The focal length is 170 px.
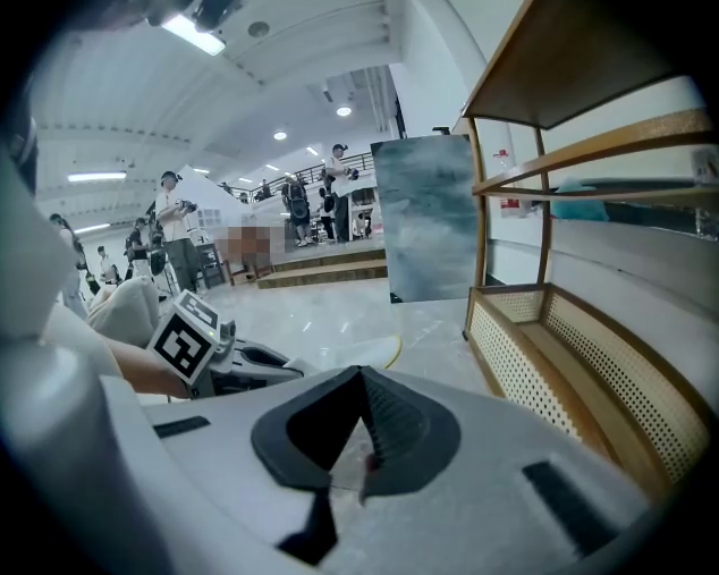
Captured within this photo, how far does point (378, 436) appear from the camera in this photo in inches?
3.01

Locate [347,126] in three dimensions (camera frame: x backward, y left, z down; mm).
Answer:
(-4823, 440, -5909)

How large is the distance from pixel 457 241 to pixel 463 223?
86mm

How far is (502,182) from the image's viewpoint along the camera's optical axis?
227mm

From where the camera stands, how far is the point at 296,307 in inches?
42.45

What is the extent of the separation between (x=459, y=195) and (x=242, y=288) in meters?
2.387

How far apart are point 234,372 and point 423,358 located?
494mm

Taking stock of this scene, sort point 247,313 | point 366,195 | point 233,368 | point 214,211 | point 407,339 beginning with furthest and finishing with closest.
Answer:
point 214,211 > point 366,195 > point 247,313 > point 407,339 > point 233,368

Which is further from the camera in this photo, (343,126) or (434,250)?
(343,126)

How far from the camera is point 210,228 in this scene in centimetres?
425.5

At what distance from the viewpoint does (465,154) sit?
1.947ft

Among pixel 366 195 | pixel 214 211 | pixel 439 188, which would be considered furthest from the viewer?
pixel 214 211

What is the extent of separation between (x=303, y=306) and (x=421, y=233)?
821 millimetres

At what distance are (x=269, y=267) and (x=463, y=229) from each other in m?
2.440

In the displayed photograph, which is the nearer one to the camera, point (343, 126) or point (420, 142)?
point (420, 142)

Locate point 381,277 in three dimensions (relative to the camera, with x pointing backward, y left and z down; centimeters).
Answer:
(-143.0, -18.7, -8.6)

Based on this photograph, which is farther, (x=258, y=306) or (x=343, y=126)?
(x=343, y=126)

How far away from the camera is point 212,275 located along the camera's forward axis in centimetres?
251.7

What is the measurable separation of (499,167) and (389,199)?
0.551 meters

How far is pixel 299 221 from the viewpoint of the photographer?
3681 mm

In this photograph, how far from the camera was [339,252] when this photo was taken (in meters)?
1.877

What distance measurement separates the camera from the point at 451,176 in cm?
64.6

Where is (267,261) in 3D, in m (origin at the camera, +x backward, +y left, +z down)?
(-2.323, 1.365, -0.380)
